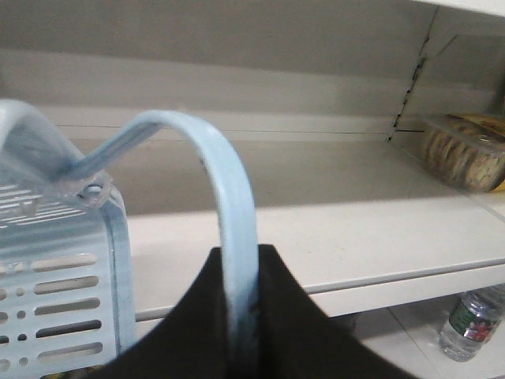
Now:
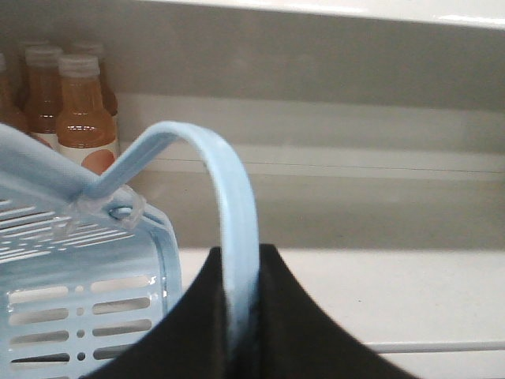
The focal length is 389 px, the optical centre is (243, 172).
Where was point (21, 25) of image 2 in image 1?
out of view
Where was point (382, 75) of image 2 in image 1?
[263, 36]
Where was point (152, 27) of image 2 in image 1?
out of view
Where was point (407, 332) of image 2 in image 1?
hidden
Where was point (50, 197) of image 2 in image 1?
moved
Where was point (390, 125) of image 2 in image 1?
[272, 87]
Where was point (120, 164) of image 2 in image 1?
moved
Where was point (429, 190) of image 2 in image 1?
[306, 150]
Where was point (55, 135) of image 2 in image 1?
out of view
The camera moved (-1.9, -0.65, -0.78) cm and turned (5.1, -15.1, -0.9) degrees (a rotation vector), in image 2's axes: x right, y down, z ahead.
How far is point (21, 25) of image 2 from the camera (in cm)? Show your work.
In image 1: out of view, so can't triangulate
Depth ~ 50.3 cm
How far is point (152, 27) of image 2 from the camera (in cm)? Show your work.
In image 1: out of view, so can't triangulate
Depth ~ 52.3 cm
